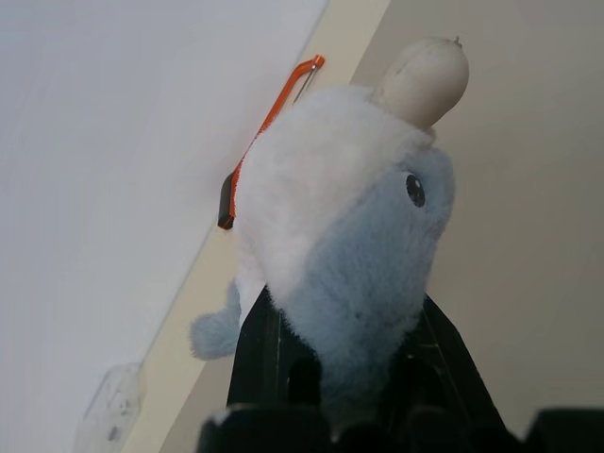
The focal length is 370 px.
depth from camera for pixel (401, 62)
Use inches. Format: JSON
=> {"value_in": 3.0}
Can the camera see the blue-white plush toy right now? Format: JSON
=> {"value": true}
